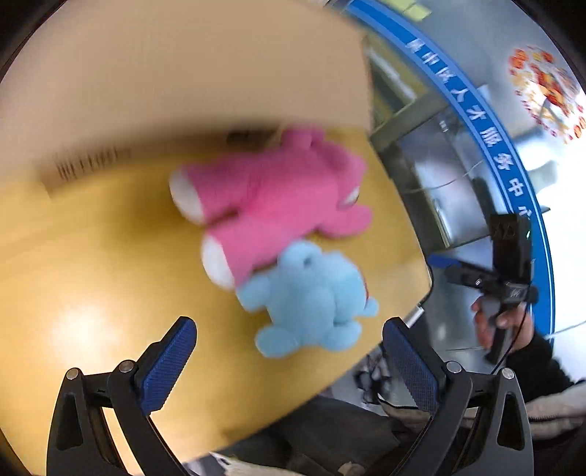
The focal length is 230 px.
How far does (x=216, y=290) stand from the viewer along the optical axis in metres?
0.324

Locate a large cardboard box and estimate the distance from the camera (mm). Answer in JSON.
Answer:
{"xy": [183, 81], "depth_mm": 89}

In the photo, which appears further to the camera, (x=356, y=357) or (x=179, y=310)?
(x=356, y=357)

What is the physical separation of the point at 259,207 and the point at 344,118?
6.21 inches

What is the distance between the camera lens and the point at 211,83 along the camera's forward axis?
10.0cm

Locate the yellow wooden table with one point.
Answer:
[110, 256]

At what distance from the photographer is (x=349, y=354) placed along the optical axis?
394mm

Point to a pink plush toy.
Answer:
(278, 198)

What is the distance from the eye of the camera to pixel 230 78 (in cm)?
10.4

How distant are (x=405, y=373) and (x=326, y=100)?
0.190 metres

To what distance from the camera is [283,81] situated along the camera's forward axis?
0.407ft

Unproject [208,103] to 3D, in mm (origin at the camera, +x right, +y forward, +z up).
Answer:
(-48, 105, 85)

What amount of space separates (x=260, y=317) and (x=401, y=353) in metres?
0.279

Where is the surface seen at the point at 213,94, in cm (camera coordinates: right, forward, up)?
(-4.6, 10.4, 9.1)

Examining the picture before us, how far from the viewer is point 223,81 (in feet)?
0.337

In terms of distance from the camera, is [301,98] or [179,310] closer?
[301,98]

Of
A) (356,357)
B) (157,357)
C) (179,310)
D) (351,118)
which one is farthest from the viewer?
(356,357)

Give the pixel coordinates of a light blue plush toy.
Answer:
(311,304)

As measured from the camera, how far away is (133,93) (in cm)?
7.5

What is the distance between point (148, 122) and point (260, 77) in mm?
76

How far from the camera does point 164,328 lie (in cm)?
27.2
